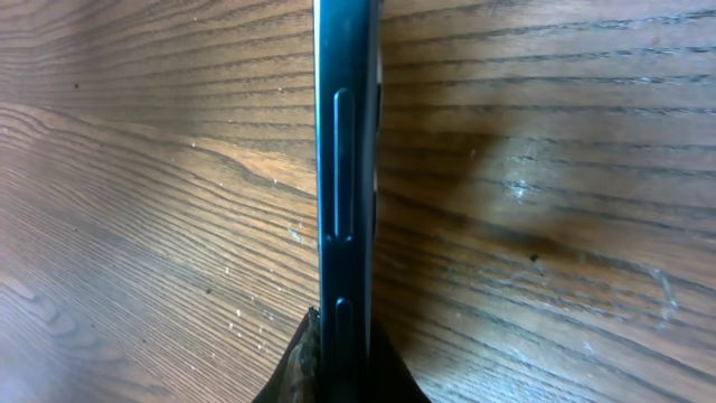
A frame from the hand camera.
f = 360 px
Q: So how much further back is pixel (188, 241) than pixel (265, 140), then? Round it.
A: My estimate is 4 centimetres.
Q: From the camera, how far is pixel (199, 311)? Round it.
A: Roughly 20 centimetres.
Q: I want to know how far pixel (25, 347) is from the camera. Round it.
A: It's 35 centimetres away.
